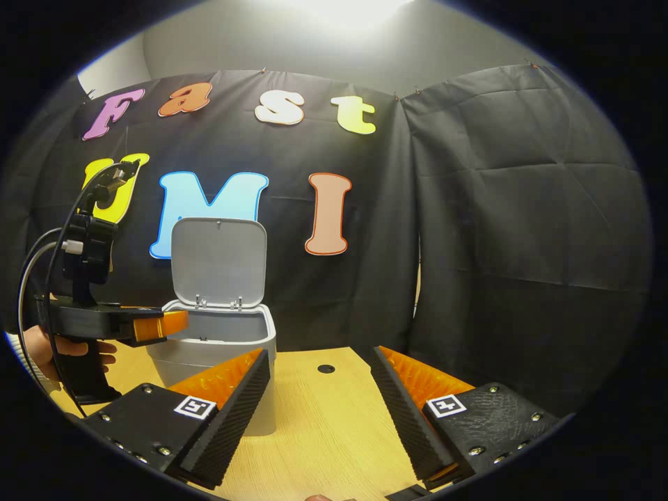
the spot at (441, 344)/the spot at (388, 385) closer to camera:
The spot at (388, 385)
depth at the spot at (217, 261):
381 millimeters
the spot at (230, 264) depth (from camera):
392 millimeters
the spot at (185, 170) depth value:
532 millimeters
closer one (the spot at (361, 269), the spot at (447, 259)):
The spot at (447, 259)
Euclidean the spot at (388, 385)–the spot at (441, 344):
664 millimeters
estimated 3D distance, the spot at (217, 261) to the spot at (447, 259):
648 millimeters
